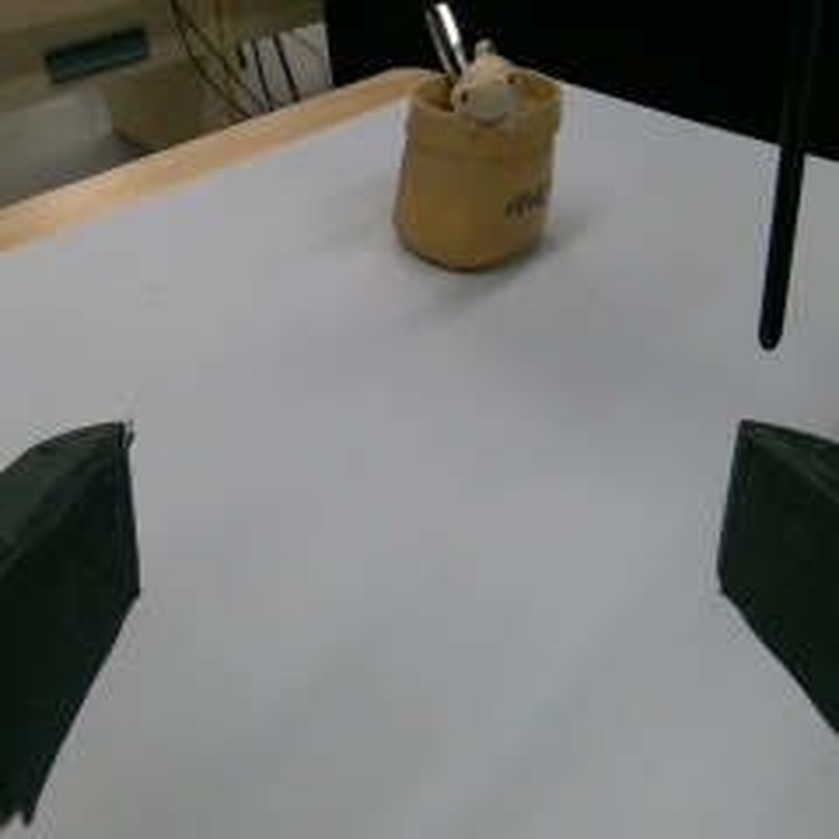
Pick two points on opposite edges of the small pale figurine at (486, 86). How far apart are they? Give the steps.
Physical span ≈ 2.6 cm
Edges: (464, 75), (516, 103)
Apparent span = √((516 - 464)² + (103 - 75)²) = 59 px
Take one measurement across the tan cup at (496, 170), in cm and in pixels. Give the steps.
Physical span ≈ 7.5 cm
Edges: (402, 156), (550, 178)
Apparent span = √((550 - 402)² + (178 - 156)²) = 150 px
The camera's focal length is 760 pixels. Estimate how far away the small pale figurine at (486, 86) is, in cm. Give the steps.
Distance from the camera = focal length · physical span / apparent span = 760 · 2.6 / 59 = 33.5 cm
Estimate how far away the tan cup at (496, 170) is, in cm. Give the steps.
Distance from the camera = focal length · physical span / apparent span = 760 · 7.5 / 150 = 38.0 cm
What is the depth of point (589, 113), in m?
0.54
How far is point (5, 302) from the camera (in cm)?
38.4
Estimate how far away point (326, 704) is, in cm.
22.3
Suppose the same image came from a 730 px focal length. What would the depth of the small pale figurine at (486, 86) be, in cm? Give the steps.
Distance from the camera = focal length · physical span / apparent span = 730 · 2.6 / 59 = 32.2 cm
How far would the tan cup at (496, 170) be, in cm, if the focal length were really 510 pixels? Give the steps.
Distance from the camera = focal length · physical span / apparent span = 510 · 7.5 / 150 = 25.5 cm
